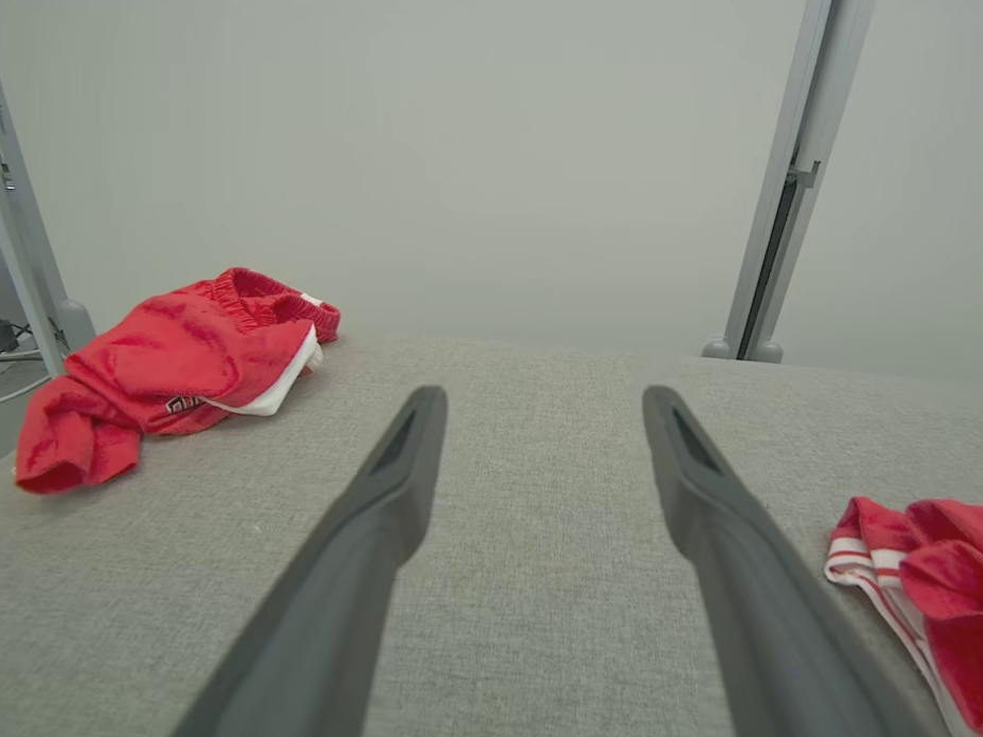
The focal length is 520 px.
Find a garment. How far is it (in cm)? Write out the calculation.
Pixel: (208, 350)
Edges: (22, 431), (333, 307)
Size in the image = √((333 − 22)² + (431 − 307)²) = 335 px
Real size ≈ 22.1 cm
Distance = focal length × real size / size in the image = 520 × 22.1 / 335 = 34.3 cm
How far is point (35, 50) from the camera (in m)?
0.62
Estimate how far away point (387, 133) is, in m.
0.66
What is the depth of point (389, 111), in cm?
65.0
